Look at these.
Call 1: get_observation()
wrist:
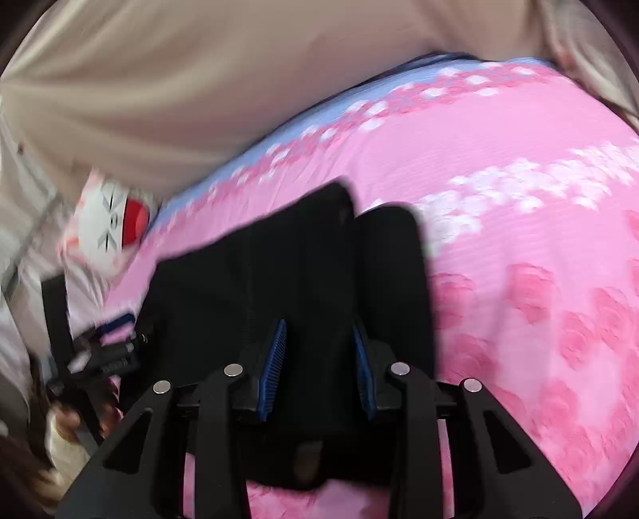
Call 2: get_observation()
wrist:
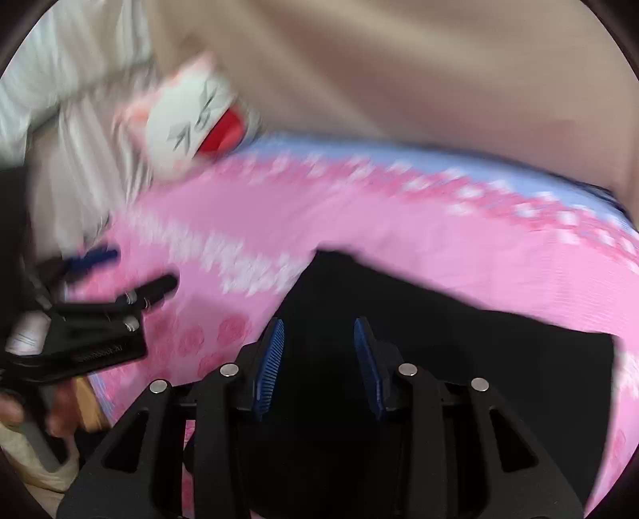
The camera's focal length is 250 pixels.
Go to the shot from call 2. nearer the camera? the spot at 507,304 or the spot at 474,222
The spot at 507,304
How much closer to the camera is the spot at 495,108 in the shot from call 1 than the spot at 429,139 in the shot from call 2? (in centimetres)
22.7 cm
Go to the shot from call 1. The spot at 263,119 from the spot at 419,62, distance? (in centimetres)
30.9 cm
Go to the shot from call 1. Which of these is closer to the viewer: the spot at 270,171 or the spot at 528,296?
The spot at 528,296
